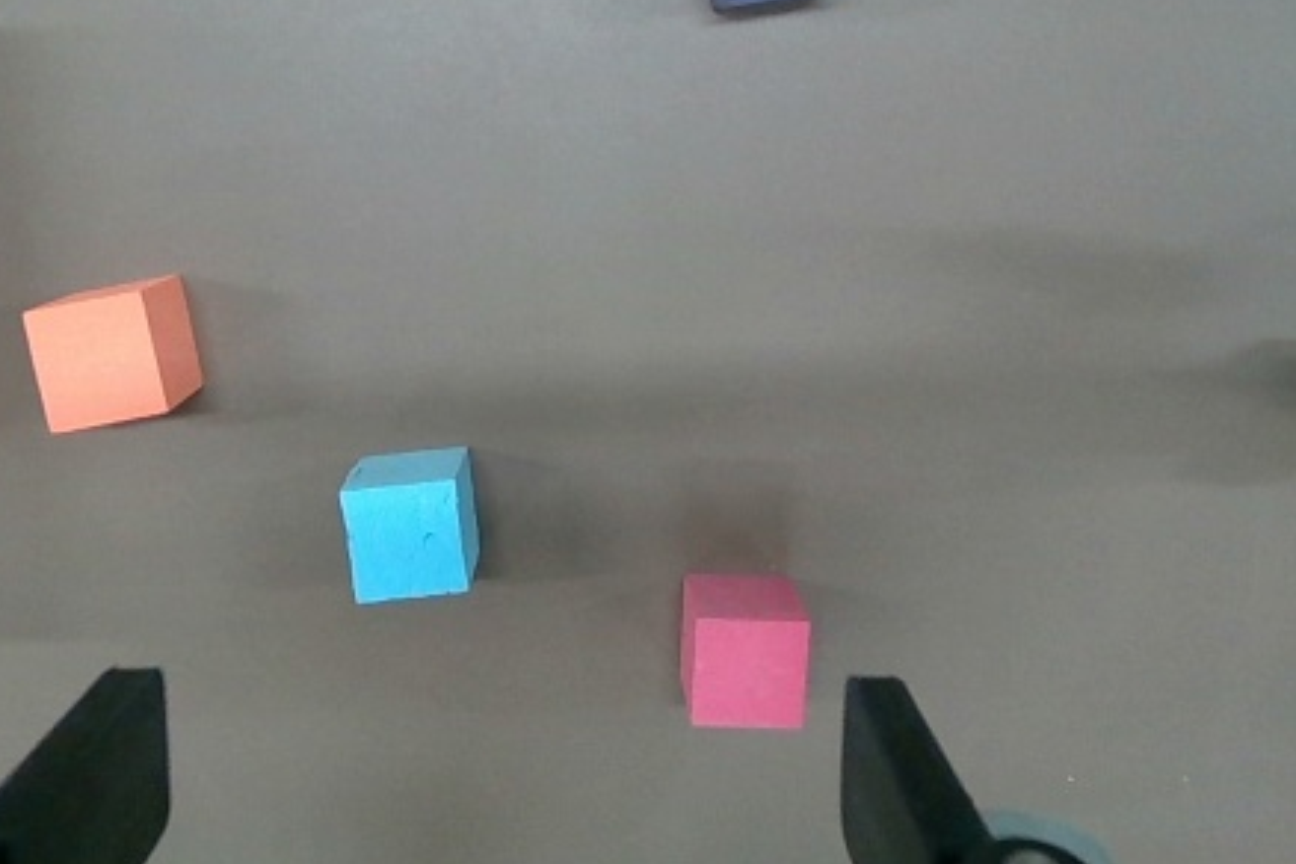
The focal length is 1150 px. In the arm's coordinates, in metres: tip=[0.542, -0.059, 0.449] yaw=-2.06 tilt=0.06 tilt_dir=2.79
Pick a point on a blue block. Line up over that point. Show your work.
Blue block: at (406, 504)
Spot straight below the gripper: (557, 257)
Gap right in the image ≈ -0.076 m
Gap up in the image ≈ -0.113 m
Image right, in the arm's axes = (cos(yaw), sin(yaw)) = (cos(-2.06), sin(-2.06)) = (-0.470, -0.883)
Image up, in the arm's axes = (-sin(yaw), cos(yaw)) = (0.883, -0.470)
Move = gap right × image right + gap up × image up = -0.076 × (-0.470, -0.883) + (-0.113) × (0.883, -0.470) = (-0.064, 0.120) m
New position = tip + move = (0.542, -0.059) + (-0.064, 0.120) = (0.478, 0.061) m
Distance to move = √((-0.064)² + 0.120²) = 0.136 m
Already lined up (within 0.02 m)? 0.136 ≥ 0.02, so no
